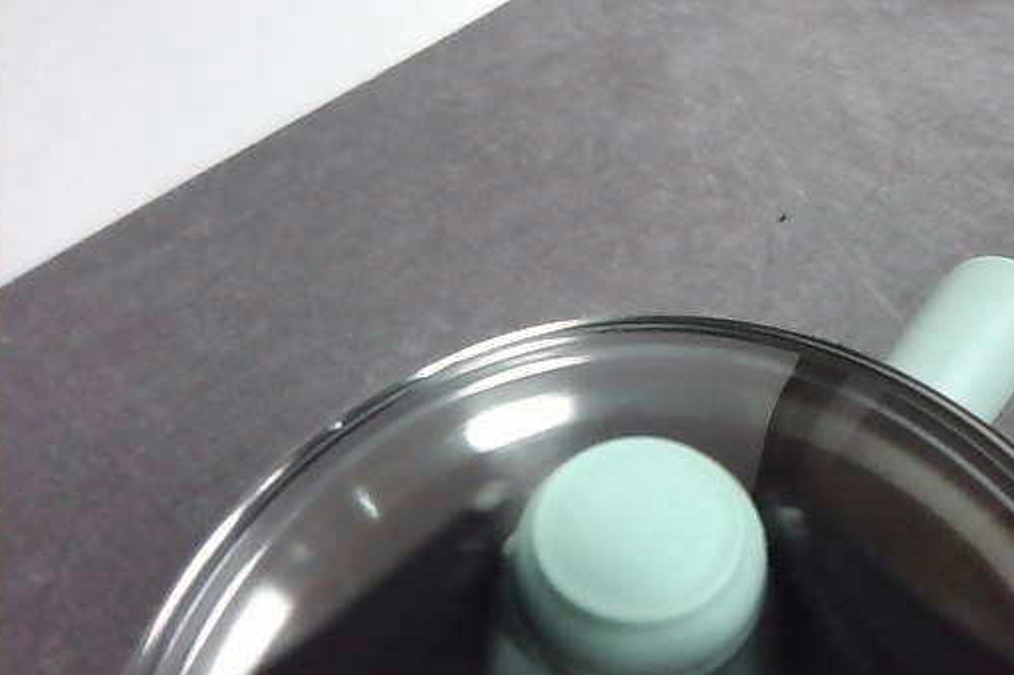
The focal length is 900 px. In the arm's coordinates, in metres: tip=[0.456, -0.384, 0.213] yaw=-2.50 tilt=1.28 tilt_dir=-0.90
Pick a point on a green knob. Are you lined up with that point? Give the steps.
Green knob: at (645, 550)
Spot straight below the gripper: (643, 519)
Error right in the picture ≈ 0.001 m
Error up in the picture ≈ -0.015 m
Picture right, in the arm's axes = (cos(yaw), sin(yaw)) = (cos(-2.50), sin(-2.50)) = (-0.801, -0.598)
Picture up, in the arm's axes = (-sin(yaw), cos(yaw)) = (0.598, -0.801)
Move = error right · picture right + error up · picture up = 0.001 · (-0.801, -0.598) + (-0.015) · (0.598, -0.801) = (-0.010, 0.011) m
New position = tip + move = (0.456, -0.384) + (-0.010, 0.011) = (0.446, -0.373) m
Distance to move = √((-0.010)² + 0.011²) = 0.015 m
Lined up (within 0.02 m)? 0.015 < 0.02, so yes
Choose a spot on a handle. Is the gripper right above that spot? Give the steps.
Handle: at (979, 332)
Spot straight below the gripper: (643, 519)
Error right in the picture ≈ 0.080 m
Error up in the picture ≈ 0.092 m
Picture right, in the arm's axes = (cos(yaw), sin(yaw)) = (cos(-2.50), sin(-2.50)) = (-0.801, -0.598)
Picture up, in the arm's axes = (-sin(yaw), cos(yaw)) = (0.598, -0.801)
Move = error right · picture right + error up · picture up = 0.080 · (-0.801, -0.598) + 0.092 · (0.598, -0.801) = (-0.009, -0.122) m
New position = tip + move = (0.456, -0.384) + (-0.009, -0.122) = (0.447, -0.506) m
Distance to move = √((-0.009)² + (-0.122)²) = 0.122 m
Lined up (within 0.02 m)? 0.122 ≥ 0.02, so no
